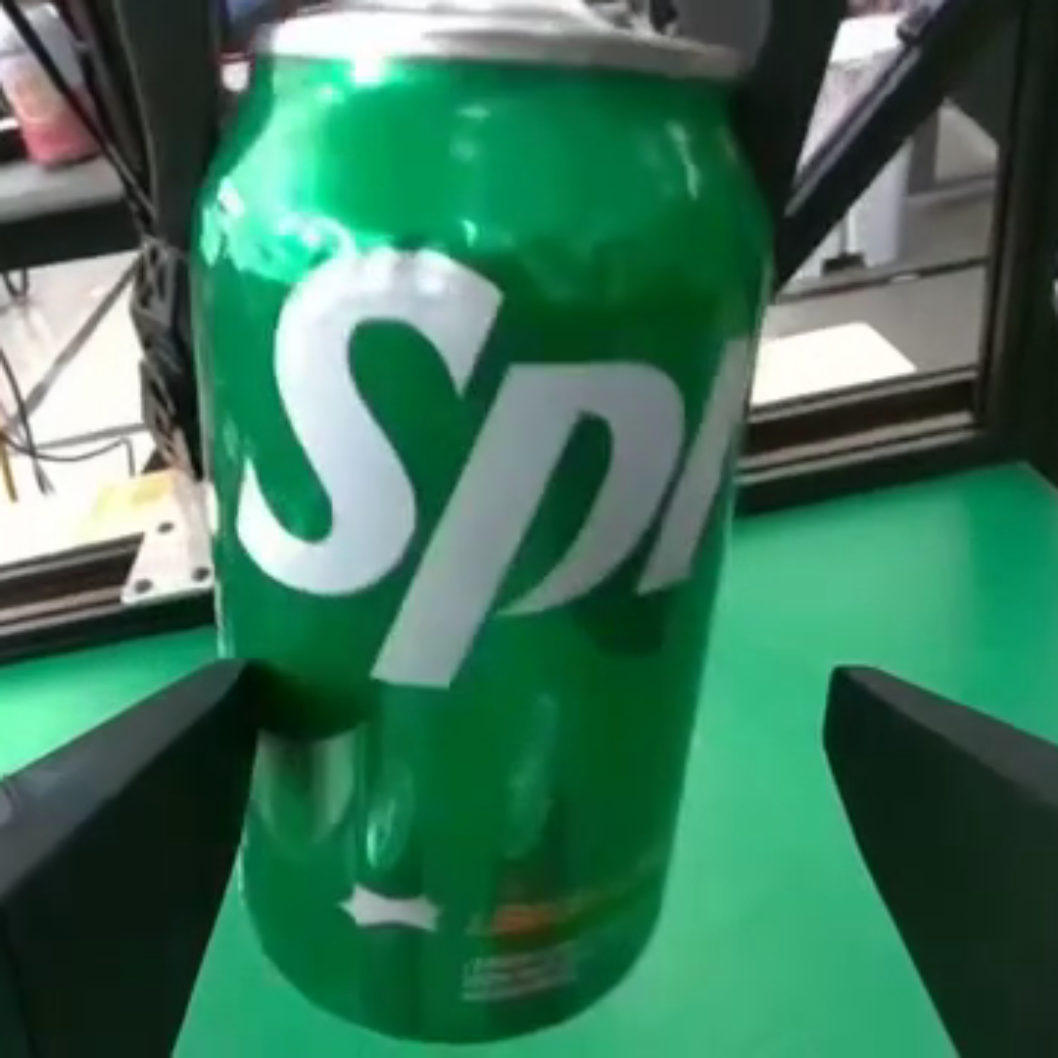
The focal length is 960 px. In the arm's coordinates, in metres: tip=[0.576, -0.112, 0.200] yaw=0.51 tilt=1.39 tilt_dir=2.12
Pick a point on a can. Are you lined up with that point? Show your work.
Can: at (480, 504)
Spot straight below the gripper: (545, 703)
Offset right in the image ≈ -0.002 m
Offset up in the image ≈ -0.009 m (as if seen from straight overhead; perspective puts the point's pixel above the landing spot)
Image right, in the arm's axes = (cos(yaw), sin(yaw)) = (cos(0.51), sin(0.51)) = (0.873, 0.488)
Image up, in the arm's axes = (-sin(yaw), cos(yaw)) = (-0.488, 0.873)
Move = offset right · image right + offset up · image up = -0.002 · (0.873, 0.488) + (-0.009) · (-0.488, 0.873) = (0.003, -0.009) m
Target = tip + move = (0.576, -0.112) + (0.003, -0.009) = (0.579, -0.121) m
Distance to move = √(0.003² + (-0.009)²) = 0.009 m
Lined up (within 0.02 m)? 0.009 < 0.02, so yes
